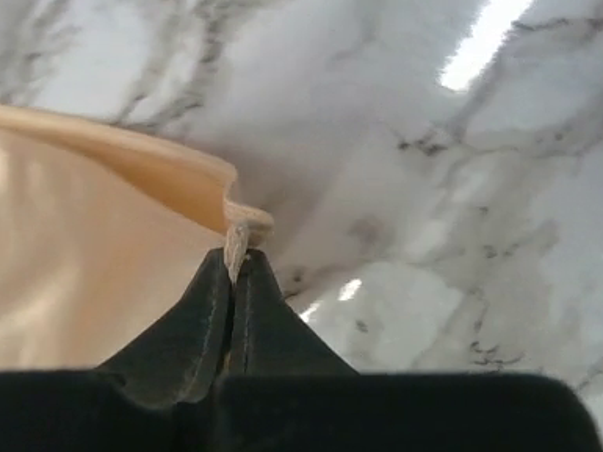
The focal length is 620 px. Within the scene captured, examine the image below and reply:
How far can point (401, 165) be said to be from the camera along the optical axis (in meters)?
0.215

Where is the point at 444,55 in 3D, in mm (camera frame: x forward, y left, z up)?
(202, -47, 56)

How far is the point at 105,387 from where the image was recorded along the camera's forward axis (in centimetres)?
3.9

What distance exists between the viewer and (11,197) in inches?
11.43

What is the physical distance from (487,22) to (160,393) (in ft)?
0.553

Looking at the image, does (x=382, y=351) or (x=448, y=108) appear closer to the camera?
(x=448, y=108)

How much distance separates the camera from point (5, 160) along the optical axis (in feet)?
0.942

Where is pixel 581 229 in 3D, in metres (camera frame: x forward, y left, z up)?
(0.199, -0.088, -0.001)

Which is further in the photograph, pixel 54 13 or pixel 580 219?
pixel 54 13

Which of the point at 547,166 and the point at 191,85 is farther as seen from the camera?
the point at 191,85

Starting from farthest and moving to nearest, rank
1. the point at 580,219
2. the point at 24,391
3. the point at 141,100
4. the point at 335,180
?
the point at 141,100
the point at 335,180
the point at 580,219
the point at 24,391

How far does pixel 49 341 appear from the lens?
300 millimetres

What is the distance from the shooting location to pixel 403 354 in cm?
23.0

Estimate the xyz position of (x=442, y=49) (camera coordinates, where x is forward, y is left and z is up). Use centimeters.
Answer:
(20.2, -4.6, 5.8)

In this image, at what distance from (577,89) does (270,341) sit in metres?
0.146

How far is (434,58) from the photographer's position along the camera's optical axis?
204 mm

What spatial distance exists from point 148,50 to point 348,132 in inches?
3.57

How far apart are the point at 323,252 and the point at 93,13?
13.9cm

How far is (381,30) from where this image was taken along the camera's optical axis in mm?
208

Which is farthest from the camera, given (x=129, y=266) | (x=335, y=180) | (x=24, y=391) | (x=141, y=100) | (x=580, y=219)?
(x=129, y=266)

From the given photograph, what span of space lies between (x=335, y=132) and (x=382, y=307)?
66 mm

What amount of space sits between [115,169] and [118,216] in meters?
0.021

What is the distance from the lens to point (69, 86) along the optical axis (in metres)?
0.262
